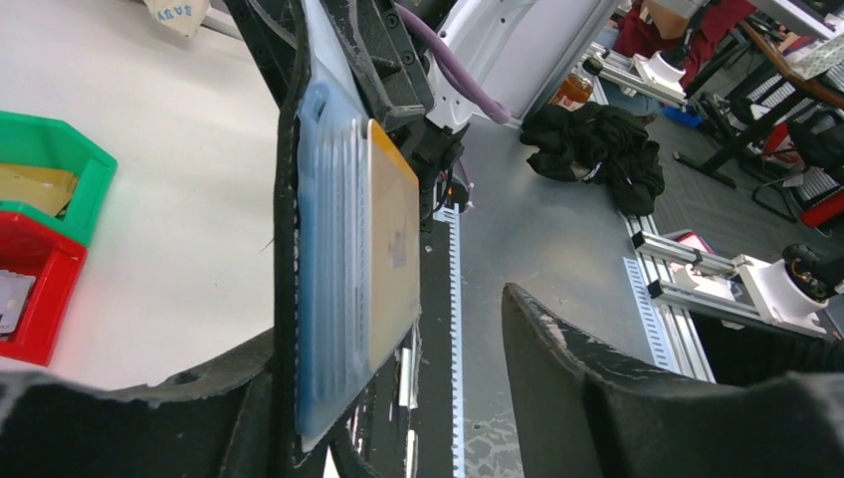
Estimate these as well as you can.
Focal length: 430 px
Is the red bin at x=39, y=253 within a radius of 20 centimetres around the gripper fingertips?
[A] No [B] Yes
[A]
